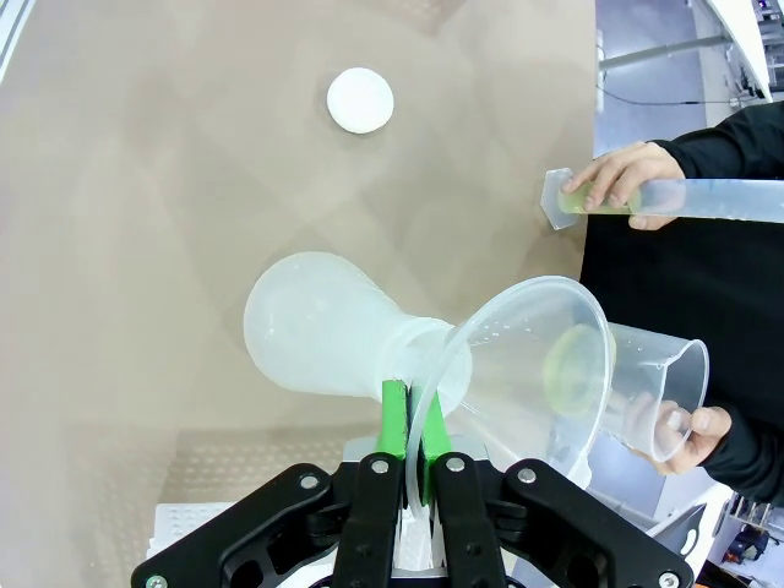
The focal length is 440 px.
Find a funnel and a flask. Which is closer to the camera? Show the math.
Funnel: pixel (533, 355), depth ≈ 16.7 cm
Flask: pixel (321, 337), depth ≈ 33.5 cm
Comparison: 16.7 < 33.5
Closer to the camera: funnel
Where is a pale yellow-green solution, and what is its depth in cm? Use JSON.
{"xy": [567, 369], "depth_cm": 16.4}
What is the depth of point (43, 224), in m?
0.229
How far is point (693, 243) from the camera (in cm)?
40.9
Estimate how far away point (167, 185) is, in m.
0.271
